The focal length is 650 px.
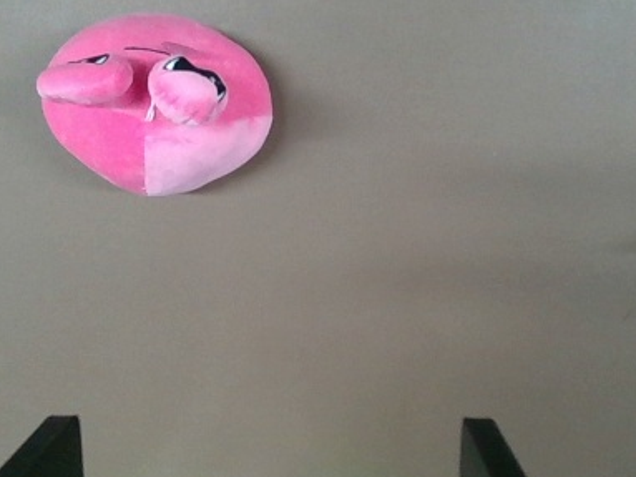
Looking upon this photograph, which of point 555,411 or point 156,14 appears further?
point 555,411

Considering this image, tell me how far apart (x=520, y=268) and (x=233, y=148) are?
0.309 metres

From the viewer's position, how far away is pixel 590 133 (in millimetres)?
600

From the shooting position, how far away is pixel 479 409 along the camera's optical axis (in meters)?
0.677

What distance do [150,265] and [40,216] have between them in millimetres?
117

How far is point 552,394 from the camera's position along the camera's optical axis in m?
0.671

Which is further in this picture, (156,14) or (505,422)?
(505,422)

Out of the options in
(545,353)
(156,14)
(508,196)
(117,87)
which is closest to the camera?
(117,87)

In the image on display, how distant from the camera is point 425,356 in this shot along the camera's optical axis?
661 mm

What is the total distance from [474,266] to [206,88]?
335 mm

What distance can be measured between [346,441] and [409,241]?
227mm

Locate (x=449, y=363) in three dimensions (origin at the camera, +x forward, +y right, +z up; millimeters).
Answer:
(663, 134, -127)

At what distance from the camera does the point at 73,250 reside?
0.638 m

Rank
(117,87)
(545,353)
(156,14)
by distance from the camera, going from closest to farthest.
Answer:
(117,87), (156,14), (545,353)

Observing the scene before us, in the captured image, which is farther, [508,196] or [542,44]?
[508,196]

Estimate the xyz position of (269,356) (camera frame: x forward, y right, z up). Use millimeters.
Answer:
(664, -49, -121)

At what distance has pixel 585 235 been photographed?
0.625m

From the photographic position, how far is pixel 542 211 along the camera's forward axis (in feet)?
2.034

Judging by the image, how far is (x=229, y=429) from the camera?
68.8cm

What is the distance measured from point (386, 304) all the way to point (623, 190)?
253mm

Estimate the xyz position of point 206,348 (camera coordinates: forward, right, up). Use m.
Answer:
(0.664, -0.114, -0.112)

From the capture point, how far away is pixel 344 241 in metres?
0.631

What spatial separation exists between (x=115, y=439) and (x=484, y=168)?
47.6 cm
